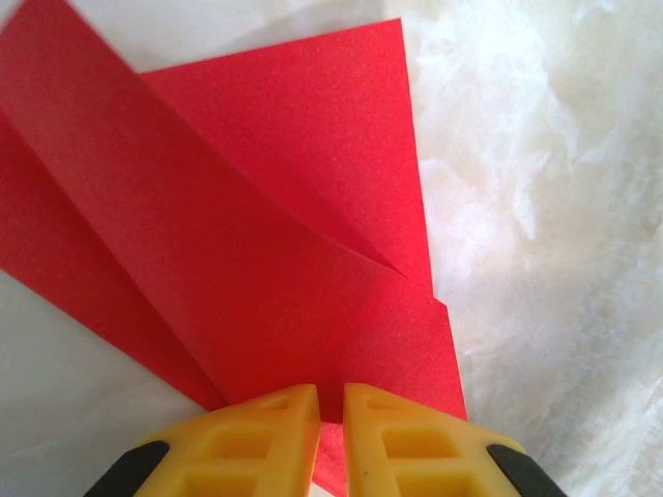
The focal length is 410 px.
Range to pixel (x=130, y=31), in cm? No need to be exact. 6 cm
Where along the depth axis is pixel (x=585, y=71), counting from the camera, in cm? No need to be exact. 11 cm
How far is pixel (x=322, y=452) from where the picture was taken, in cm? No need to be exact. 9 cm
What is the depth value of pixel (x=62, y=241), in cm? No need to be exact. 6 cm
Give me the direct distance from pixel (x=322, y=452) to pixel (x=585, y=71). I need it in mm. 122 mm
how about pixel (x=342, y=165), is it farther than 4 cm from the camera Yes
